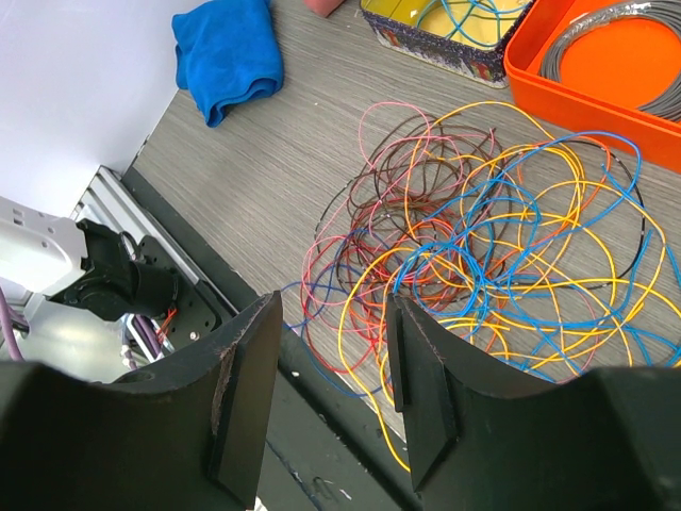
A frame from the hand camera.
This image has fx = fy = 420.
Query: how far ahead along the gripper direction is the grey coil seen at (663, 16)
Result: Around 26.9 centimetres.
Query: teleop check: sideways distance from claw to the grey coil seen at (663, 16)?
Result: 25.2 centimetres right.
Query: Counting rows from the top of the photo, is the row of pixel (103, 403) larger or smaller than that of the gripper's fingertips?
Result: Larger.
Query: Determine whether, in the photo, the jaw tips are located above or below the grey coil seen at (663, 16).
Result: Below.
